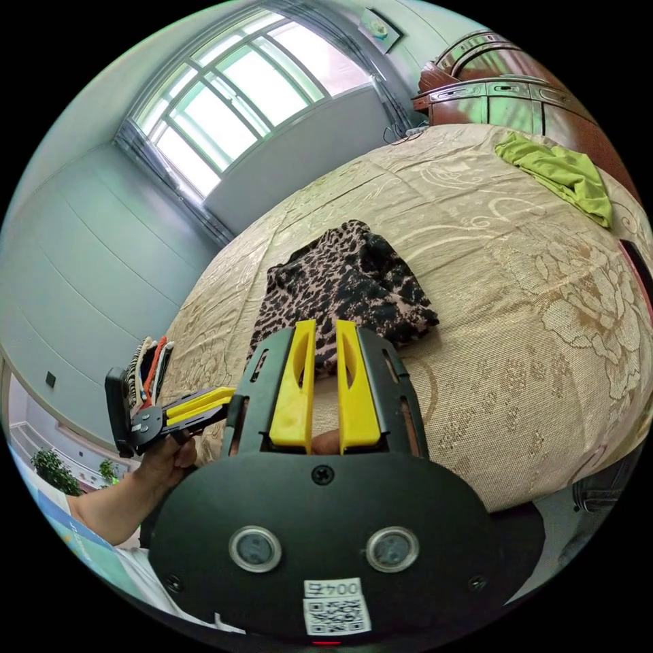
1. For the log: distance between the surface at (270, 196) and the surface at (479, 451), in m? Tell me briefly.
The distance separating the surface at (270, 196) and the surface at (479, 451) is roughly 2.751 m.
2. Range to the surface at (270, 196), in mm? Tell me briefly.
The surface at (270, 196) has a depth from the camera of 1977 mm.
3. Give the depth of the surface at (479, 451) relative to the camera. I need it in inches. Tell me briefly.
The estimated depth of the surface at (479, 451) from the camera is 5.4 in.
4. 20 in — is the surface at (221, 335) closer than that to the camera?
No
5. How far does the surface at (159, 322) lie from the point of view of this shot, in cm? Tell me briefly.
The camera sees the surface at (159, 322) at a depth of 166.9 cm.
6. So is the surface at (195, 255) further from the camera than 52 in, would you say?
Yes
